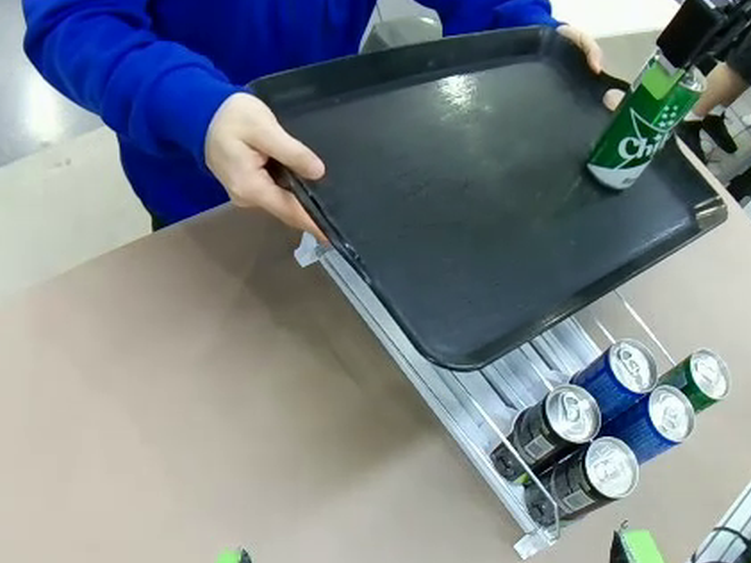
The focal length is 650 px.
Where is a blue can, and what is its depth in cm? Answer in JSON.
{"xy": [621, 376], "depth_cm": 52.0}
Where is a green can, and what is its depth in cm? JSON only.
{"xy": [664, 93], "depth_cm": 43.4}
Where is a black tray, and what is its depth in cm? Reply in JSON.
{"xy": [459, 198], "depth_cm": 50.1}
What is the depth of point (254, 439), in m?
0.563
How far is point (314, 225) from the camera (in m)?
0.455
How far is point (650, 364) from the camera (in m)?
0.536
